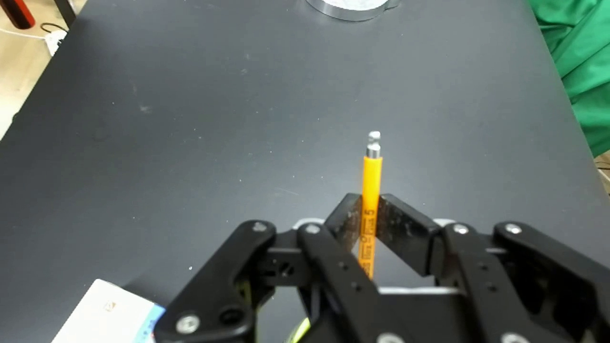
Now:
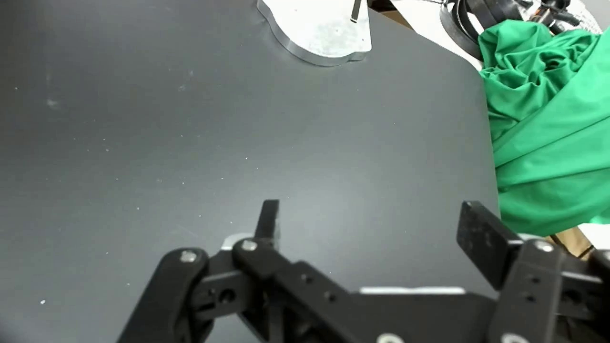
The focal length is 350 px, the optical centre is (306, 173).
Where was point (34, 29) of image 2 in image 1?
[110, 51]
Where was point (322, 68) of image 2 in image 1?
[362, 23]
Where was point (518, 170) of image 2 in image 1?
[584, 76]
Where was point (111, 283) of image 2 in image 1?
hidden
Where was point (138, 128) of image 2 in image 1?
[218, 114]
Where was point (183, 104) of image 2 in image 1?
[248, 85]
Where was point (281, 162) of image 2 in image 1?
[349, 116]
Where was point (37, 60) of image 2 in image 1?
[121, 76]
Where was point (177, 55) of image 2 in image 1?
[231, 43]
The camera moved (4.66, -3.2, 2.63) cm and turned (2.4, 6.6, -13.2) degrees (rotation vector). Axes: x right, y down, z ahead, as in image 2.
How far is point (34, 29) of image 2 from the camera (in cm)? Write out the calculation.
In image 1: (110, 51)
Lens distortion: small
Without the rotation = (110, 51) rotated by (-2.4, -6.6, 13.2) degrees = (92, 11)
Disparity in x = 92 - 34 = 58 px
Pixels from centre = 92 - 306 = -214 px
Depth = (focal length · move right - pixels from centre · move ahead) / disparity = (350 · 4.66 - (-214) · 2.63) / 58 = (1631 - (-562.82)) / 58 = 2193.82 / 58 = 37.8 cm
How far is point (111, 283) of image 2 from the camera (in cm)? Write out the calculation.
In image 1: hidden, so can't triangulate
Depth by eye ≈ 29.8 cm
